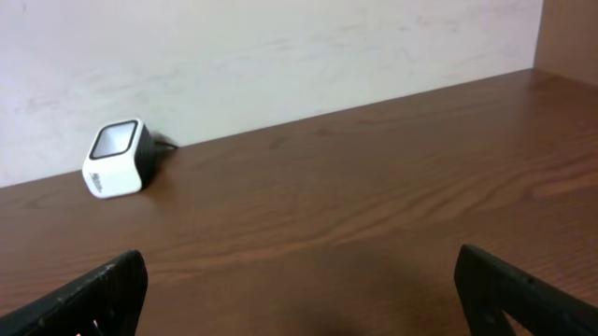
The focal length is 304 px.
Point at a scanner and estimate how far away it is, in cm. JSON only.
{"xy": [119, 156], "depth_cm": 45.8}
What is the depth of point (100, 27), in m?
0.482
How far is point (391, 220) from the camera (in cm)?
32.3
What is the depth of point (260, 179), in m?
0.444
